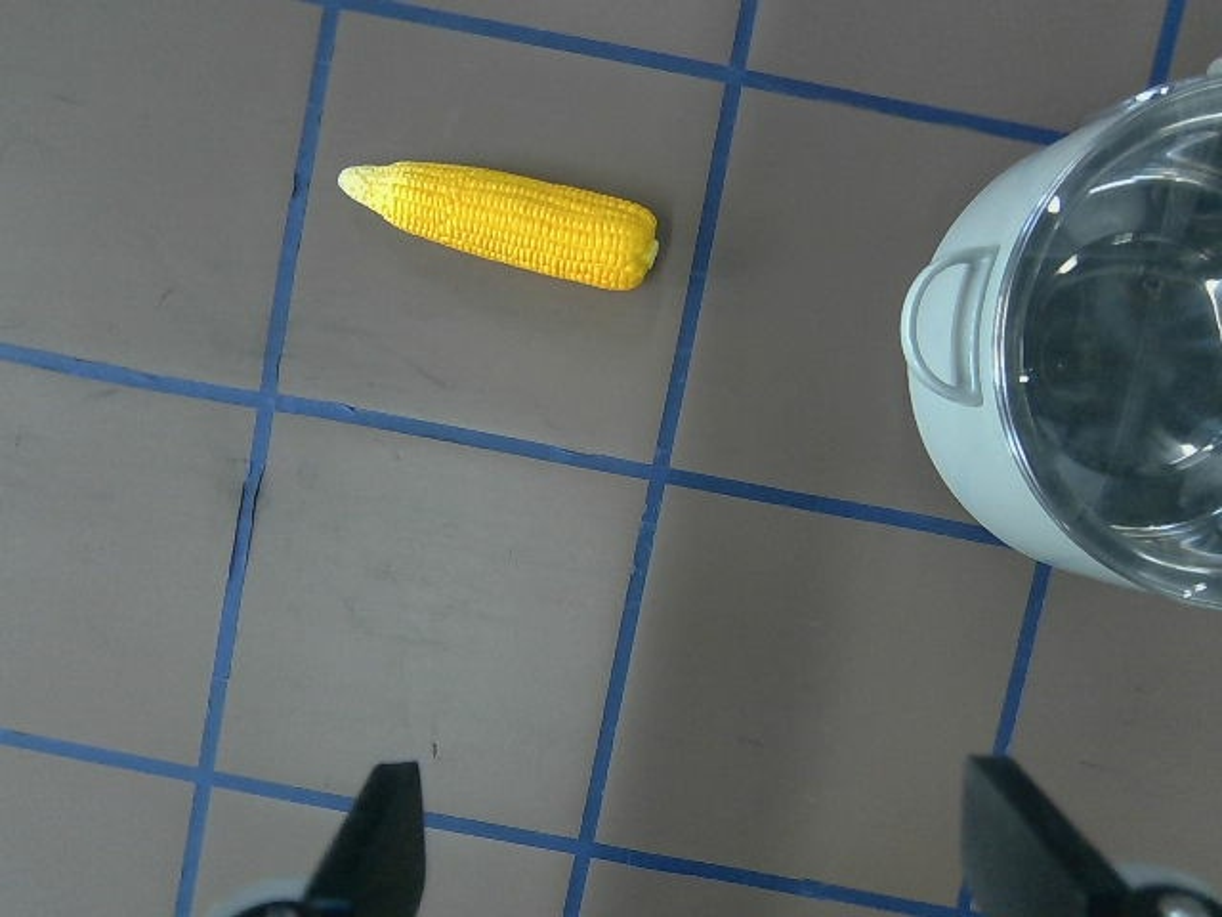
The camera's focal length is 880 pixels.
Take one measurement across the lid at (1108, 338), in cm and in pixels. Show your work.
Physical size ≈ 19.5 cm
Opposite edges: (1108, 128), (1108, 566)
Apparent size = 566 - 128 = 438 px
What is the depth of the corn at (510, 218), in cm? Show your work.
Physical size ≈ 18.4 cm
Opposite edges: (341, 176), (655, 254)
Apparent size = √((655 - 341)² + (254 - 176)²) = 324 px
Distance = focal length × physical size / apparent size = 880 × 18.4 / 324 = 50.0 cm
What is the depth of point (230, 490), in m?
0.535
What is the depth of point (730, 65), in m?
0.518
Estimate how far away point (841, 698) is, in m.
0.541
